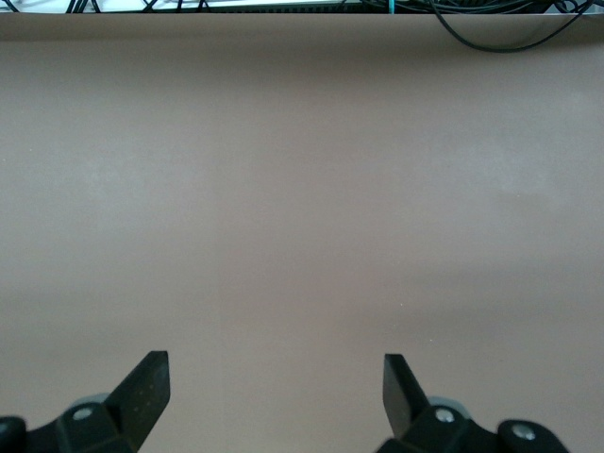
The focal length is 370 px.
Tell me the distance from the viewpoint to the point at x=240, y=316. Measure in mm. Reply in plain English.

592 millimetres from the camera.

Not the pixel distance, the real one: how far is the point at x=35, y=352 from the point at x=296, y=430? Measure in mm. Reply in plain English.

The distance is about 443 millimetres.

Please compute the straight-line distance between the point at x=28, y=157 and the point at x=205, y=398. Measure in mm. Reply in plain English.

Roughly 479 millimetres.

